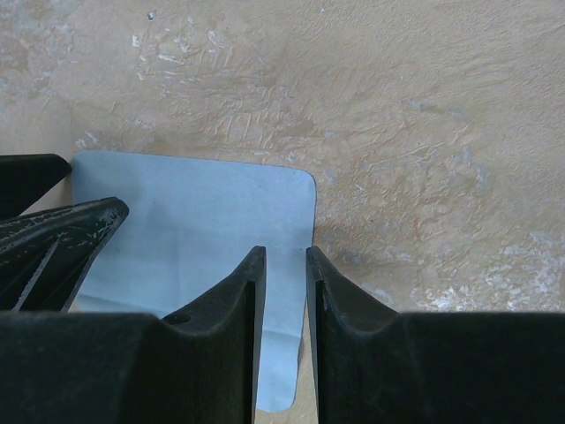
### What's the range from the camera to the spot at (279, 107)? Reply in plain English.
About 16.0 cm from the camera.

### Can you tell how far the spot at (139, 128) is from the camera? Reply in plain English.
17.6 cm from the camera.

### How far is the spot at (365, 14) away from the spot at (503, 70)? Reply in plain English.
Somewhere around 6.1 cm.

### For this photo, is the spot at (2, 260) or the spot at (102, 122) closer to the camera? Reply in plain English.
Going with the spot at (2, 260).

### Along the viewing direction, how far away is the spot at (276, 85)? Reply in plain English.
Somewhere near 15.8 cm.

